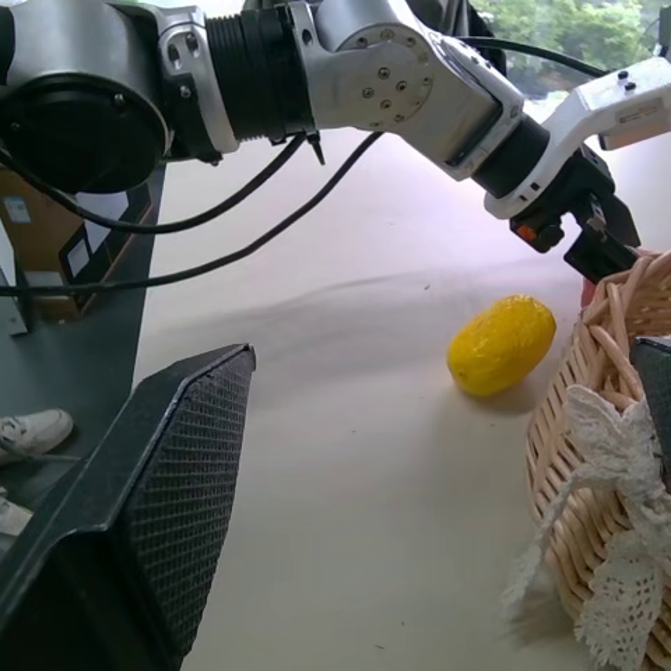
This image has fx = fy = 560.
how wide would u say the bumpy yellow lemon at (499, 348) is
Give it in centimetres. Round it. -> Approx. 4 cm.
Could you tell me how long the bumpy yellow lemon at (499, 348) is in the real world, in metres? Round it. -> Approx. 0.06 m.
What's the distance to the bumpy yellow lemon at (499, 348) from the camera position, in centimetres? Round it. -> Approx. 30 cm.
